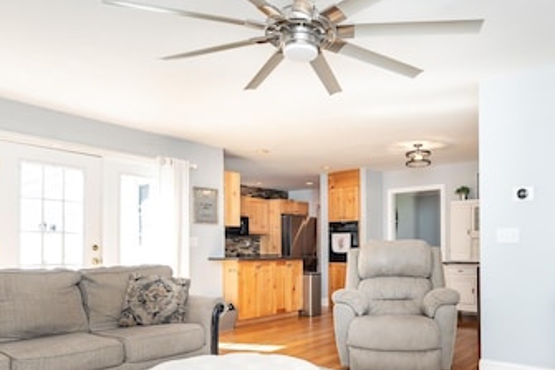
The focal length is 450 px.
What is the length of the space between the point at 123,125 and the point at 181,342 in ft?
9.78

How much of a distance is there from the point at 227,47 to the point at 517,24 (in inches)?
70.7

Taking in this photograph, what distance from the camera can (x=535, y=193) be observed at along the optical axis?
3.29 meters

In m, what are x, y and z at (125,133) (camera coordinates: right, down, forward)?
(-1.66, -0.53, 5.44)

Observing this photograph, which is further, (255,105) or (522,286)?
(255,105)

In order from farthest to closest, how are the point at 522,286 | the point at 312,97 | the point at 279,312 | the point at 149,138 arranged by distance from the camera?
the point at 279,312
the point at 149,138
the point at 312,97
the point at 522,286

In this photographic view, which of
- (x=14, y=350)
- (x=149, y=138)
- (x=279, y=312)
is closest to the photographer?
(x=14, y=350)

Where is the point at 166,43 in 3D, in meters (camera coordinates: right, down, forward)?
(-0.71, -0.91, 3.27)

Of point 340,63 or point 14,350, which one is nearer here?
point 14,350

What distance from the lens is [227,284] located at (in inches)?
242

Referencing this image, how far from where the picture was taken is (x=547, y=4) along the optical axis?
99.0 inches

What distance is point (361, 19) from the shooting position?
2.80 m

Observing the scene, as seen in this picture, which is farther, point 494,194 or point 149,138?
point 149,138

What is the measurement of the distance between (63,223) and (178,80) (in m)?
2.08

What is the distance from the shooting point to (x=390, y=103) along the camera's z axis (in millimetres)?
4303

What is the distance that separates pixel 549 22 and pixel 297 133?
3.11 m

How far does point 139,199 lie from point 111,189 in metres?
0.37

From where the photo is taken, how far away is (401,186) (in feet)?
25.8

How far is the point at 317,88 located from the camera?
398 centimetres

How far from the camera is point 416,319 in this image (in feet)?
11.0

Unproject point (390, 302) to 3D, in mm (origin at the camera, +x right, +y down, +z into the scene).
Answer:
(1002, 1040, 3790)

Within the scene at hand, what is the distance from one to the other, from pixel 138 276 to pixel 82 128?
2.17m

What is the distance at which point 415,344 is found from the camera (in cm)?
317
